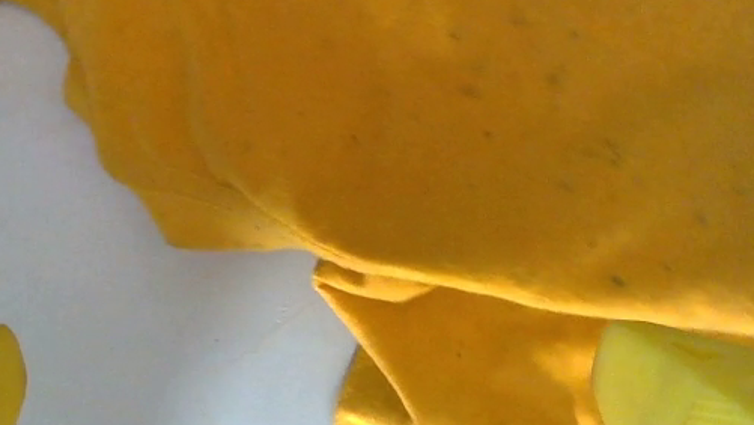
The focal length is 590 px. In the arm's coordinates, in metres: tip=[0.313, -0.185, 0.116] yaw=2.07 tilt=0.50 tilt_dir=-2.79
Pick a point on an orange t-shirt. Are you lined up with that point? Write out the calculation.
Orange t-shirt: at (419, 29)
Going straight down, the gripper lands at: (282, 256)
Error right in the image ≈ 0.035 m
Error up in the image ≈ 0.065 m
Image right, in the arm's axes = (cos(yaw), sin(yaw)) = (cos(2.07), sin(2.07)) = (-0.479, 0.878)
Image up, in the arm's axes = (-sin(yaw), cos(yaw)) = (-0.878, -0.479)
Move = error right * image right + error up * image up = 0.035 * (-0.479, 0.878) + 0.065 * (-0.878, -0.479) = (-0.074, 0.000) m
Goal = tip + move = (0.313, -0.185) + (-0.074, 0.000) = (0.239, -0.185) m
Distance to move = sqrt((-0.074)^2 + 0.000^2) = 0.074 m
Lined up (within 0.02 m)? 0.074 >= 0.02, so no
